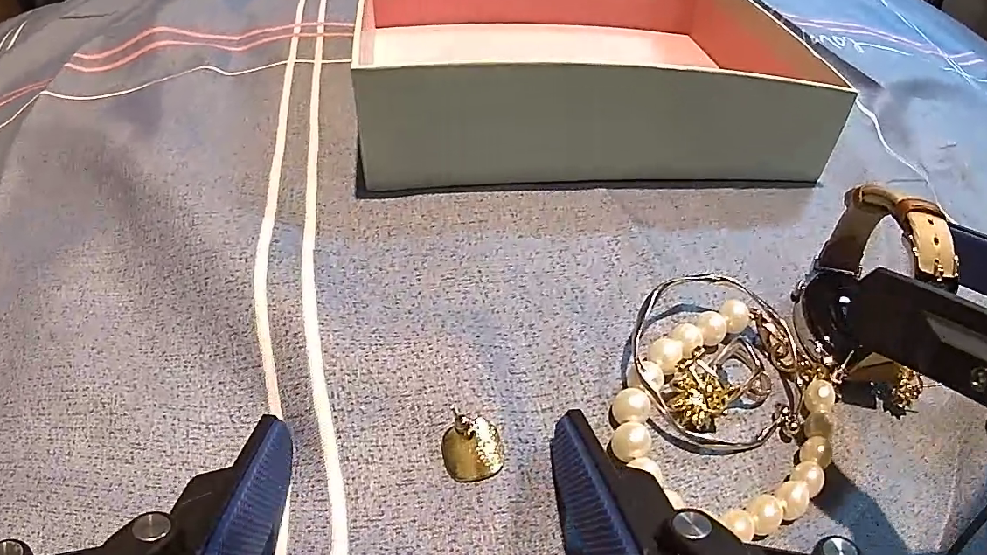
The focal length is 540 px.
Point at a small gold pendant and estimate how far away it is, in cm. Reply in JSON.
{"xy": [471, 446], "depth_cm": 11.7}
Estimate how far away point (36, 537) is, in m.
0.097
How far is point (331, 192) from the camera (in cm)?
18.2
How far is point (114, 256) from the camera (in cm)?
15.7
